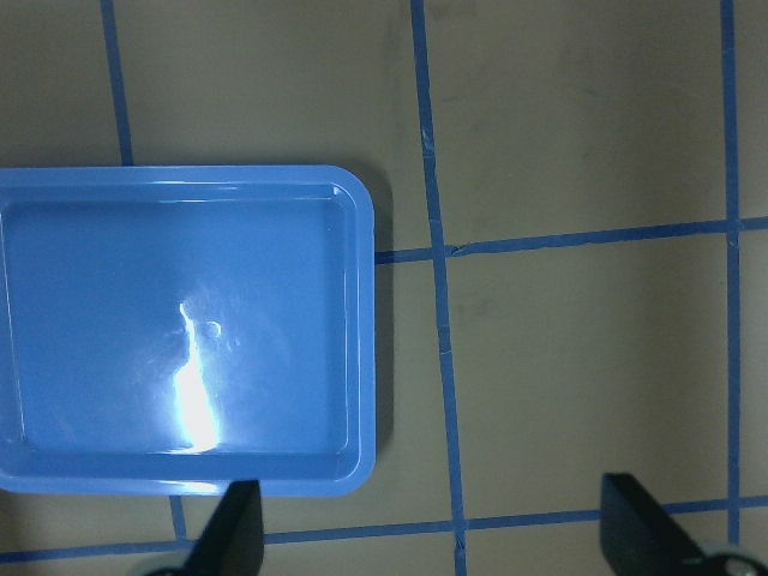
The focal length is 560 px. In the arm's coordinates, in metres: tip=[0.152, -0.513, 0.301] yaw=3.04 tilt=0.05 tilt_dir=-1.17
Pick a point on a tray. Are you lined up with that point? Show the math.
Tray: pixel (187, 315)
Going straight down, the gripper lands at: (411, 333)
Gap right in the picture ≈ -0.188 m
Gap up in the picture ≈ 0.019 m
Picture right, in the arm's axes = (cos(yaw), sin(yaw)) = (cos(3.04), sin(3.04)) = (-0.995, 0.101)
Picture up, in the arm's axes = (-sin(yaw), cos(yaw)) = (-0.101, -0.995)
Move = gap right × picture right + gap up × picture up = -0.188 × (-0.995, 0.101) + 0.019 × (-0.101, -0.995) = (0.185, -0.038) m
Target = tip + move = (0.152, -0.513) + (0.185, -0.038) = (0.337, -0.551) m
Distance to move = √(0.185² + (-0.038)²) = 0.189 m
Lined up (within 0.02 m)? 0.189 ≥ 0.02, so no
